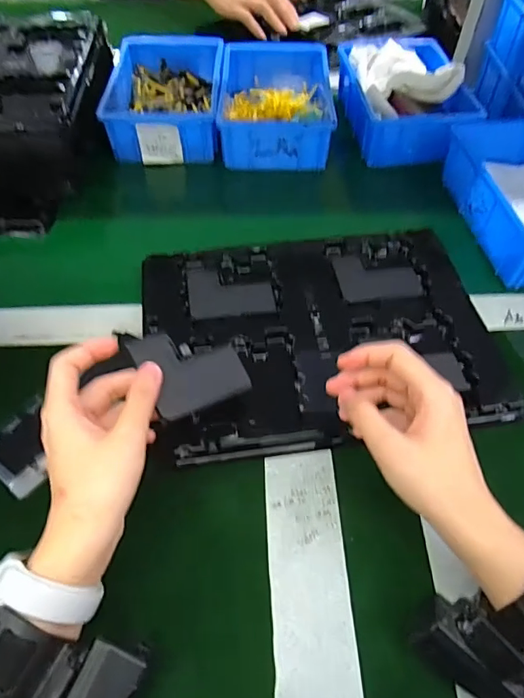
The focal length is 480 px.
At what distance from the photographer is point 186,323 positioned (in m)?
0.422

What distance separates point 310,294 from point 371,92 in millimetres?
329

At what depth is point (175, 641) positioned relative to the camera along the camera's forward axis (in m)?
0.294

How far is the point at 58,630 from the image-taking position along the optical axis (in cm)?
26.0

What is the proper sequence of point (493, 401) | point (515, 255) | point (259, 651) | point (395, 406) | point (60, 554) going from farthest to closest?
point (515, 255) > point (493, 401) > point (395, 406) > point (259, 651) > point (60, 554)

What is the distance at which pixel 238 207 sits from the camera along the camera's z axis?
0.649 metres

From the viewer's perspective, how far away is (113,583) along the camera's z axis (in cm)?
30.2

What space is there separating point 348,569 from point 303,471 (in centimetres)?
7.4

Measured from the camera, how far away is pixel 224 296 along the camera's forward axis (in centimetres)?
45.0

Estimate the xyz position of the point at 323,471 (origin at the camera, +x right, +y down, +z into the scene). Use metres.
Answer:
(0.046, 0.093, 0.365)

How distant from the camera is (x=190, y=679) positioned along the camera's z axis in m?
0.285

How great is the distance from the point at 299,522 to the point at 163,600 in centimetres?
10.3

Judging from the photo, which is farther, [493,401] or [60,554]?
[493,401]

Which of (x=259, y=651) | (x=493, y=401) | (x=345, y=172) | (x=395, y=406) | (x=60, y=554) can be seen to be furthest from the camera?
(x=345, y=172)

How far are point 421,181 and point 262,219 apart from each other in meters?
0.208

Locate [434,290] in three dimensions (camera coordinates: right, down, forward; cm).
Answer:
(16.3, -5.5, 45.6)

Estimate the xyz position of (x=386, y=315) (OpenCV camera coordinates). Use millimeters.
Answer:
(109, -29, 426)

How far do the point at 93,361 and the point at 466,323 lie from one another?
0.317m

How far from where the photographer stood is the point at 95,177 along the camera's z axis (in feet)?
2.025

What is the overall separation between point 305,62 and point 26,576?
2.258 feet

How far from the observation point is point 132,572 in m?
0.309

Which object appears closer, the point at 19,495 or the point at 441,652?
the point at 441,652

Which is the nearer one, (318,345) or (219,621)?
(219,621)
